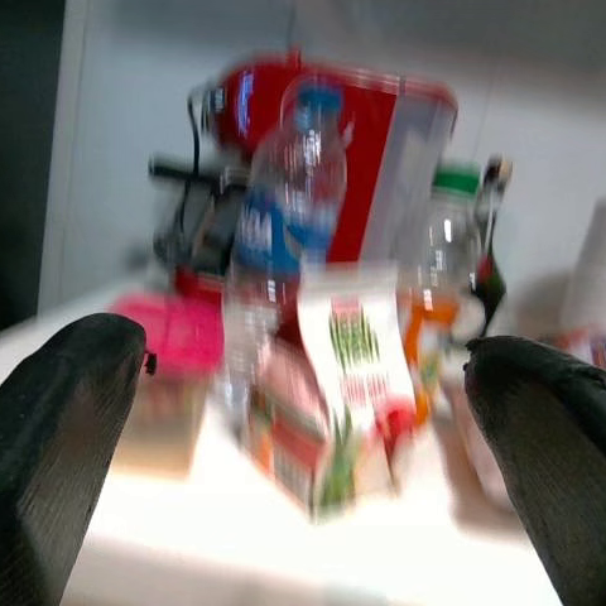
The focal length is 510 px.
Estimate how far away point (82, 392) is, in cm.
7.1
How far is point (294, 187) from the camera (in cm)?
31.8
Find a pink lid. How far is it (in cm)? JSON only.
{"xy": [182, 327], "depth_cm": 26.1}
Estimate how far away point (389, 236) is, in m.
0.538
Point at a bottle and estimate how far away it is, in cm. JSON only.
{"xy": [297, 183], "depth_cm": 31.7}
